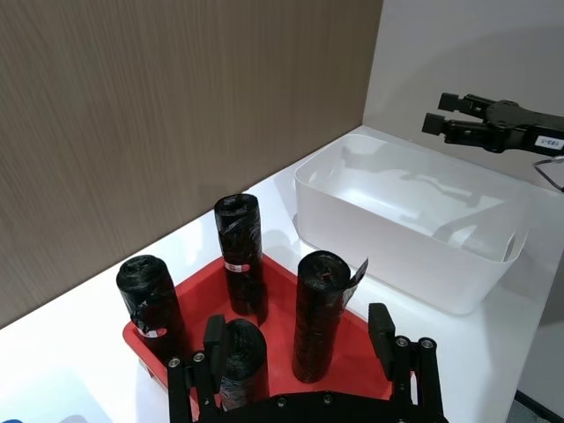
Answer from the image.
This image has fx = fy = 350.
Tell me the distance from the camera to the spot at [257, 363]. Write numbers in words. Twenty-three centimetres
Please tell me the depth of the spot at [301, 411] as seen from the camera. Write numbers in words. Thirteen centimetres
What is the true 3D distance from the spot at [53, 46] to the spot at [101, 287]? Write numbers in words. Thirty-one centimetres
